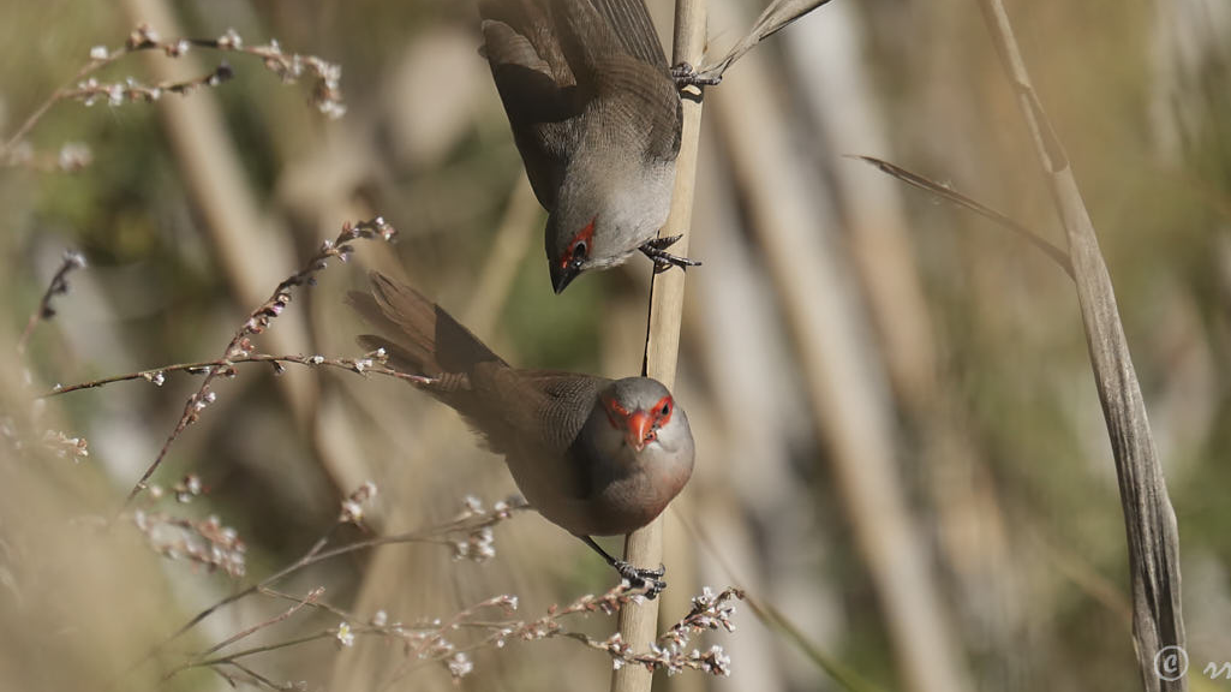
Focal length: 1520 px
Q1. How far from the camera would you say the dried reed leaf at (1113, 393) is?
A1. Approx. 33.5 cm.

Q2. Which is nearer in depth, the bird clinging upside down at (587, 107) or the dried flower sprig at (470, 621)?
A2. The dried flower sprig.

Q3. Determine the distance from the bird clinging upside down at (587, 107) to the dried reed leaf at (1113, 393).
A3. Approx. 18.3 cm.

